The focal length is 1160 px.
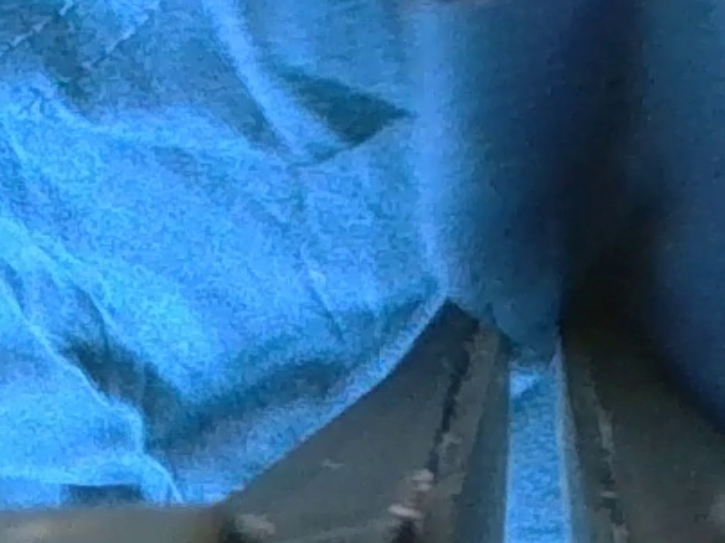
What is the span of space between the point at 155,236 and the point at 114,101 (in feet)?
0.068

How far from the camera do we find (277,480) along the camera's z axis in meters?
0.085

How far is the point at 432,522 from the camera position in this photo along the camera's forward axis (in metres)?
0.072

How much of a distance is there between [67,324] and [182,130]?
1.85 inches

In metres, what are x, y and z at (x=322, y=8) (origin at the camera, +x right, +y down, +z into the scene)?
(-0.004, -0.028, 0.122)

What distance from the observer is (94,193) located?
162 mm

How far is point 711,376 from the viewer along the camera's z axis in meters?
0.106

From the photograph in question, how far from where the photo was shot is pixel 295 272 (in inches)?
5.97

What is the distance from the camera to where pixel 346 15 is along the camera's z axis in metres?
0.121

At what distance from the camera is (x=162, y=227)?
0.524 ft

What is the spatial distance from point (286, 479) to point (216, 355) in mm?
83

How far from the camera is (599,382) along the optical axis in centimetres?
10.1

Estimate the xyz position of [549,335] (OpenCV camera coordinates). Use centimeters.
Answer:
(1.9, 0.6, 11.8)

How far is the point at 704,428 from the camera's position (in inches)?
3.53

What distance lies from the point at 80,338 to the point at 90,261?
0.63 inches

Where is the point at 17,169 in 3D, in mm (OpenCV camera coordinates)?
(-46, -14, 167)
